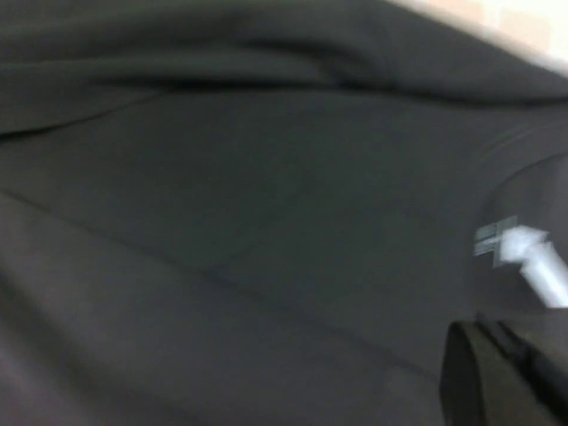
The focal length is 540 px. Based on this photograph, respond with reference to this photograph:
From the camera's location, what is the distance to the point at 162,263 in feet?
1.08

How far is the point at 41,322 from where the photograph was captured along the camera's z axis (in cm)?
32.4

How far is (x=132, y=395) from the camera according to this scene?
1.043 ft

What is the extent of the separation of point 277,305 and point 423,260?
3.70 inches

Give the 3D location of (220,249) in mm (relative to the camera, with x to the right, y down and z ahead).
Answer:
(-39, 22, 329)

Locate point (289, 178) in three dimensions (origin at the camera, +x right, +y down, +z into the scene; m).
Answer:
(0.004, -0.022, 0.336)

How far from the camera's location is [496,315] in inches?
12.70

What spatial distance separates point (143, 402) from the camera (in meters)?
0.32

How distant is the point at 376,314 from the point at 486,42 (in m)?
0.19

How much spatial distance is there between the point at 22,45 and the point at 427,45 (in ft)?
0.85

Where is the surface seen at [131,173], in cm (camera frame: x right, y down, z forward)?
(-9.5, -2.5, 33.6)

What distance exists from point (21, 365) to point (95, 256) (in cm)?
7.7

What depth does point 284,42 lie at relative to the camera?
35.2cm

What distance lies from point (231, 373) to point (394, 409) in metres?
0.10

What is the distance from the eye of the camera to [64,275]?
0.33 m

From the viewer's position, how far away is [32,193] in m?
0.34

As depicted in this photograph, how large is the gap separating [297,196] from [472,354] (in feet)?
0.80

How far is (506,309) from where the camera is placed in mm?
323
